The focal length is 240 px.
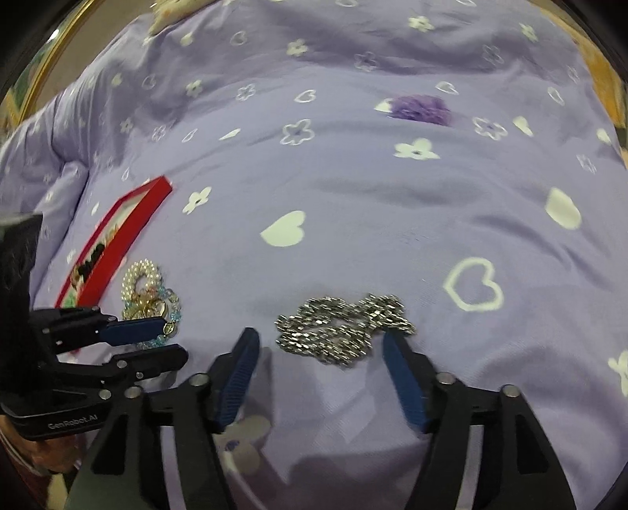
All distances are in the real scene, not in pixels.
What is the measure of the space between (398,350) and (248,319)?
9.3 cm

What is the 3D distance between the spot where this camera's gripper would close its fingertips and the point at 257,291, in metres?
0.055

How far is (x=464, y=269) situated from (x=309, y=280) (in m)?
0.096

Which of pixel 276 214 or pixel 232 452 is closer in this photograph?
pixel 232 452

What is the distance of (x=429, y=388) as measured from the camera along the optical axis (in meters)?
0.070

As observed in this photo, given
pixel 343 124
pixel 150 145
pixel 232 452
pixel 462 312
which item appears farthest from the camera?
pixel 150 145

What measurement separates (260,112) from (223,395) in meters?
0.416

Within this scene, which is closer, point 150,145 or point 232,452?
point 232,452

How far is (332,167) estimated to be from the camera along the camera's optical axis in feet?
0.693

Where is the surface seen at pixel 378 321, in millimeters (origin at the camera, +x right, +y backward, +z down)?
(31, -122, 27)

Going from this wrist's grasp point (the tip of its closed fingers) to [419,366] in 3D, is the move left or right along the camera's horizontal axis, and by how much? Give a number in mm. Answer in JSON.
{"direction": "right", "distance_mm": 37}

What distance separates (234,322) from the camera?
146 millimetres

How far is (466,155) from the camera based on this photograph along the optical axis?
0.571 ft

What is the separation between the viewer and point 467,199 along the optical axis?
0.152 meters

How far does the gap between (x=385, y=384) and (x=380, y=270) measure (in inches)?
2.68

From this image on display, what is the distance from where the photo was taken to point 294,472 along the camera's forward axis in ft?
0.257

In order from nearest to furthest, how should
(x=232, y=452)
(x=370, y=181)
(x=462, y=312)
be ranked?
1. (x=232, y=452)
2. (x=462, y=312)
3. (x=370, y=181)

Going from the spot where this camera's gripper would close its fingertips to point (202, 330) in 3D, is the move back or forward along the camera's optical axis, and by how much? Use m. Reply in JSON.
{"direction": "forward", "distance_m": 0.019}

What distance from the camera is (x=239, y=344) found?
3.95 inches

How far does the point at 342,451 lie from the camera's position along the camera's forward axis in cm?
8.2

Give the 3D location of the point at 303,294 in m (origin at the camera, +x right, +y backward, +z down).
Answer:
(-0.010, -0.147, 0.015)

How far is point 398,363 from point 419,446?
4.2 cm

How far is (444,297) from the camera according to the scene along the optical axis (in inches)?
4.63

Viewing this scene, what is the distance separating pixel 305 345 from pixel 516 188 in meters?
0.202

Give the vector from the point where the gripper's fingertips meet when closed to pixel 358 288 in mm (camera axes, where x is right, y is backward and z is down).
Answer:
(22, -10, -25)

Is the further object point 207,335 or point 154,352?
point 207,335

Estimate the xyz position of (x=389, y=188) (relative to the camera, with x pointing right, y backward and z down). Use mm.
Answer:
(55, -178, -64)
